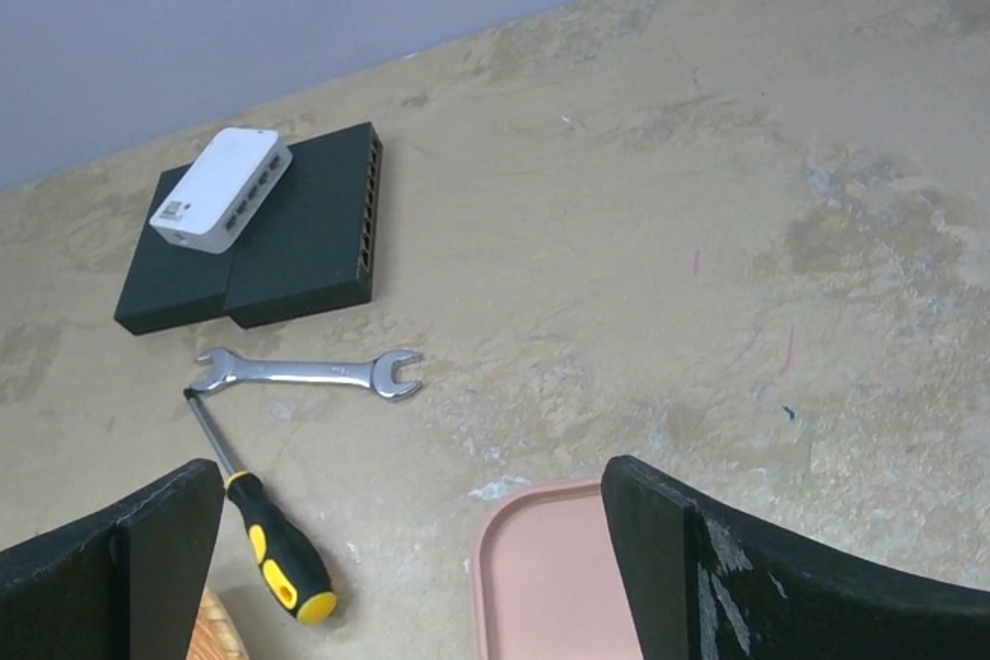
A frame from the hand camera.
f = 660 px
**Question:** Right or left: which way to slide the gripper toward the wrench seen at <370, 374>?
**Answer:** The wrench seen at <370, 374>? left.

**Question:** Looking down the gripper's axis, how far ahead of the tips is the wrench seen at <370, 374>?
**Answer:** It's 19.4cm.

